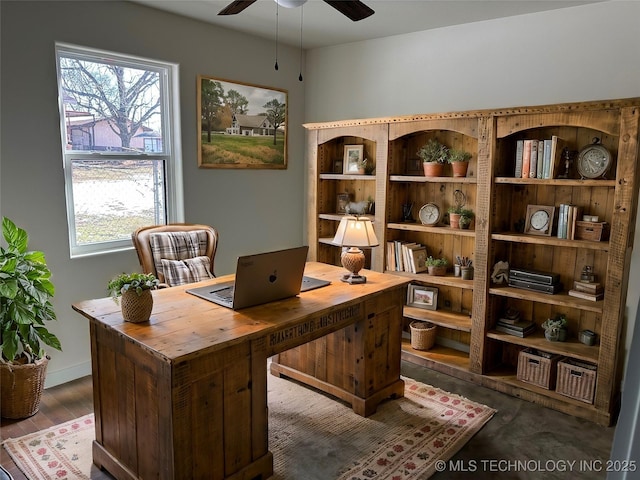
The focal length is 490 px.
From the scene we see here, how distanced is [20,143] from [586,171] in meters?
3.52

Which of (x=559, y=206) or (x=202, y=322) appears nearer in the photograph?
(x=202, y=322)

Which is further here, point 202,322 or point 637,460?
point 202,322

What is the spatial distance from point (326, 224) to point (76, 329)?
217 centimetres

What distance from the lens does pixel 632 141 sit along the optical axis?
8.85 ft

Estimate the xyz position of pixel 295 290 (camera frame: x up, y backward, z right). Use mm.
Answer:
(-271, -2619, -131)

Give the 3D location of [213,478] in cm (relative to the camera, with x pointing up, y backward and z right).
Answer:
(-103, -212, -46)

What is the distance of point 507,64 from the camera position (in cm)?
353

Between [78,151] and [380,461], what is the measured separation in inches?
109

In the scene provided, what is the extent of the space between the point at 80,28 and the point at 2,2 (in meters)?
0.44

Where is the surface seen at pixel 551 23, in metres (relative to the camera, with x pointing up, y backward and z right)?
(1.47, -3.31, 1.57)

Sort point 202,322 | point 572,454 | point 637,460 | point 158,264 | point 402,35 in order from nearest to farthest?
point 637,460 < point 202,322 < point 572,454 < point 158,264 < point 402,35

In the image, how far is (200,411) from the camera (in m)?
2.01

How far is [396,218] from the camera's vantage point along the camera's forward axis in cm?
402

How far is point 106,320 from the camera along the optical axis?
2.16 metres

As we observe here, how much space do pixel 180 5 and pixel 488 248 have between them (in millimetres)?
2738

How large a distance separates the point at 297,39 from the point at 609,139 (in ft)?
8.66

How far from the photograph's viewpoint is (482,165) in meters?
3.29

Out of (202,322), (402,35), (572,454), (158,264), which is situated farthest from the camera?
(402,35)

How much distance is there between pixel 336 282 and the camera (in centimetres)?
297

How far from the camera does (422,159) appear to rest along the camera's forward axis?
3.89m

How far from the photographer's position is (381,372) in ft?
9.95

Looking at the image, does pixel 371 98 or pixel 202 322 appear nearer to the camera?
pixel 202 322
